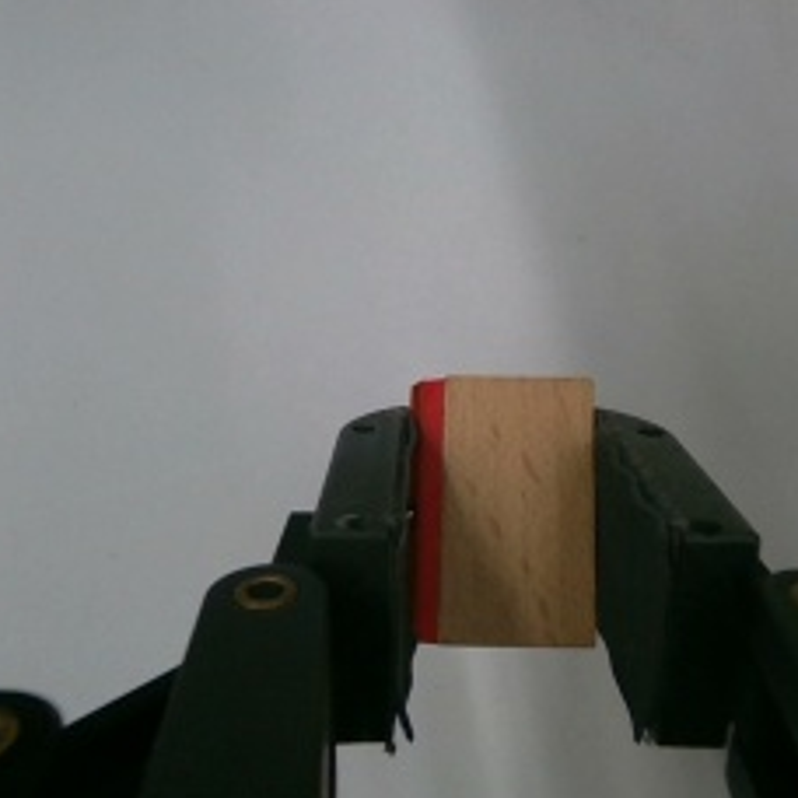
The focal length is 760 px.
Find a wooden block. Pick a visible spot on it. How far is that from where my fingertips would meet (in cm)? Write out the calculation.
Where the fingertips would meet: at (482, 457), depth: about 11.2 cm
Wooden block: at (502, 498), depth: about 8.2 cm
Forward = object depth - fingertip depth = 8.2 - 11.2 = -3.0 cm
Right of the fingertips: about 0.0 cm
Down from the fingertips: about 0.3 cm
Distance = sqrt(forward^2 + right^2 + down^2) = sqrt((-3.0)^2 + 0.0^2 + 0.3^2) = 3.0 cm
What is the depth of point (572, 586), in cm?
8.0
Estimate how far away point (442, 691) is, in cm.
15.8
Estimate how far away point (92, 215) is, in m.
0.197
